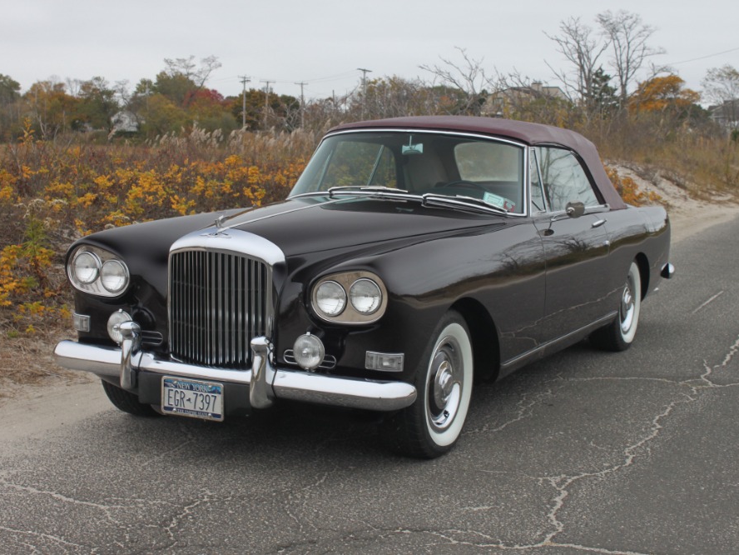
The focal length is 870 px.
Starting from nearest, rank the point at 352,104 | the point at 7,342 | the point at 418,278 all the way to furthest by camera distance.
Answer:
the point at 418,278 → the point at 7,342 → the point at 352,104

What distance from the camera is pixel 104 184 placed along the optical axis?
822cm

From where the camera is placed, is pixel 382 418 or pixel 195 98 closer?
pixel 382 418

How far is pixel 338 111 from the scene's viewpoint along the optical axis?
16034 millimetres

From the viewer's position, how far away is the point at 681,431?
14.3ft

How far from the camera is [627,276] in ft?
20.3

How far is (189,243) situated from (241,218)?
45cm

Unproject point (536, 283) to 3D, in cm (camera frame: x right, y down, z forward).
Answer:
(87, 3, 455)

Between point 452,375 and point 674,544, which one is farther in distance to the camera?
point 452,375

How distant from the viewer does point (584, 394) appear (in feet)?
16.6

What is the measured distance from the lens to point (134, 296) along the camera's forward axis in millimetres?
3999

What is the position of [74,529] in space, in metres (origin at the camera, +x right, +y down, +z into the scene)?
(-1.06, 0.90, 3.13)

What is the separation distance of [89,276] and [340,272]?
4.32 feet

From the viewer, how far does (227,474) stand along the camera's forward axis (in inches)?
145

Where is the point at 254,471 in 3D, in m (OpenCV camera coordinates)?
(-0.49, 0.82, 3.72)

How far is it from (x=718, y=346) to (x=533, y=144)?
7.72 ft

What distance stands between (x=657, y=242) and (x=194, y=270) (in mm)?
3999

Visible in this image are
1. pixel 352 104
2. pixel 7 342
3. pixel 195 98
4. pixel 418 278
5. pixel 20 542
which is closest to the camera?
pixel 20 542

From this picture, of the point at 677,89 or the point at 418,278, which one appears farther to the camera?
the point at 677,89

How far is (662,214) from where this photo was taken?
6736mm

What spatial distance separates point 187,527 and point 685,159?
23.8 metres

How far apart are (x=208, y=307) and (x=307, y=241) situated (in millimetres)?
514

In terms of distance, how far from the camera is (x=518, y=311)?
440 cm
